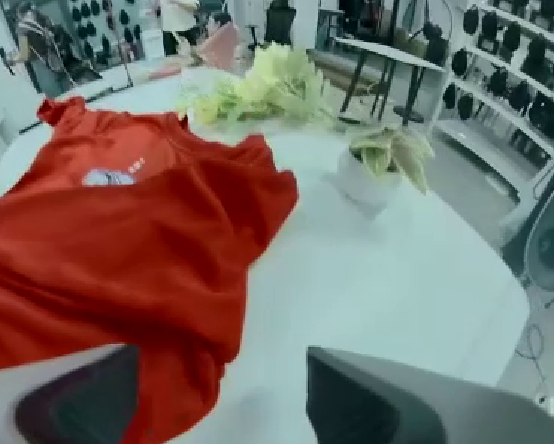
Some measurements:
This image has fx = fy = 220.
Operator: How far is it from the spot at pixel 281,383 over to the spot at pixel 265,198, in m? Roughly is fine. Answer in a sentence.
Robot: Between the spot at pixel 281,383 and the spot at pixel 265,198, the distance is 0.14 m.
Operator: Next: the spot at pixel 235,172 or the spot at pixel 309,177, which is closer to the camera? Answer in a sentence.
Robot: Depth-wise, of the spot at pixel 235,172 and the spot at pixel 309,177, the nearer is the spot at pixel 235,172.
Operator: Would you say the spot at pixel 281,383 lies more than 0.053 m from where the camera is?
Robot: Yes
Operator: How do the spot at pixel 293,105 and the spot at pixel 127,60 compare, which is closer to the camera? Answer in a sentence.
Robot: Between the spot at pixel 293,105 and the spot at pixel 127,60, the one closer to the camera is the spot at pixel 293,105.
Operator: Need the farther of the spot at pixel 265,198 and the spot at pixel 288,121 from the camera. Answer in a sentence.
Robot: Between the spot at pixel 265,198 and the spot at pixel 288,121, the greater distance from the camera belongs to the spot at pixel 288,121.
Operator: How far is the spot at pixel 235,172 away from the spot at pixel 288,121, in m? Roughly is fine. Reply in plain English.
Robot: Straight-line distance, the spot at pixel 235,172 to the spot at pixel 288,121: 0.19 m.
